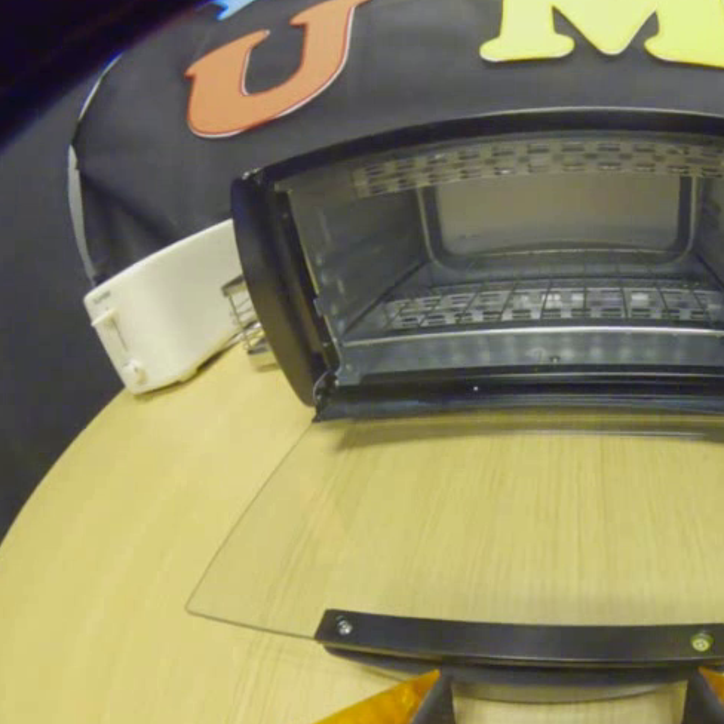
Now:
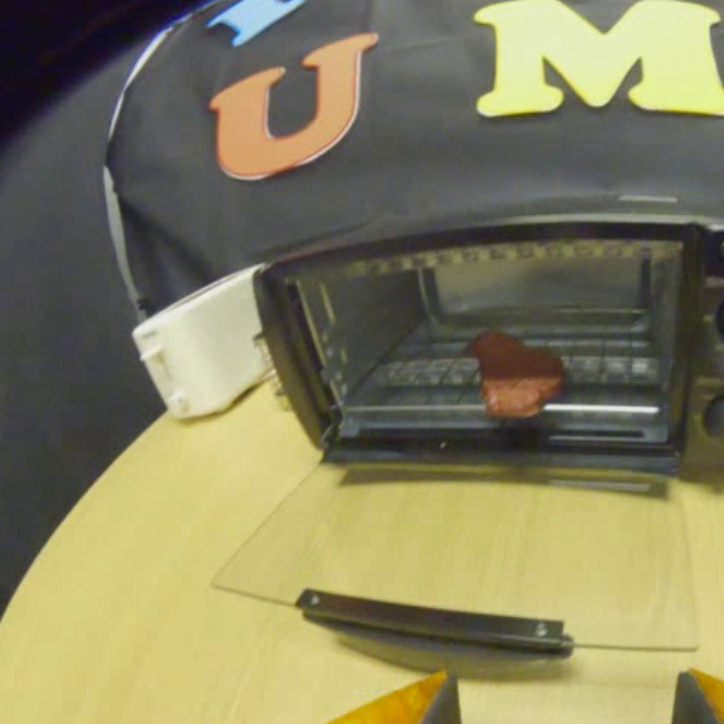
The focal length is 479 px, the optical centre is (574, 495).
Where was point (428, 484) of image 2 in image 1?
[455, 440]
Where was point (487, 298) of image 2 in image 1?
[498, 237]
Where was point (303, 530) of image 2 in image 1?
[298, 509]
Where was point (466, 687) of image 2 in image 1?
[574, 716]
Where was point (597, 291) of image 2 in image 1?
[629, 229]
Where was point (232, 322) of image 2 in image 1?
[198, 272]
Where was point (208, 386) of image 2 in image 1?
[168, 352]
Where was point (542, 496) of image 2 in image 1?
[610, 448]
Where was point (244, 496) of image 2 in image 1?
[215, 472]
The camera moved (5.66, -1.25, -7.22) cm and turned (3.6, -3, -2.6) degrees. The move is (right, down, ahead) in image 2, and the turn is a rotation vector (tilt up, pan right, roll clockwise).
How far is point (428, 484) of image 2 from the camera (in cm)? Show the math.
In image 1: (455, 440)
Lens distortion: too large to triangulate
Depth ≈ 34.9 cm
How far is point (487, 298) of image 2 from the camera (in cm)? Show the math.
In image 1: (498, 237)
Lens distortion: too large to triangulate
Depth ≈ 47.1 cm
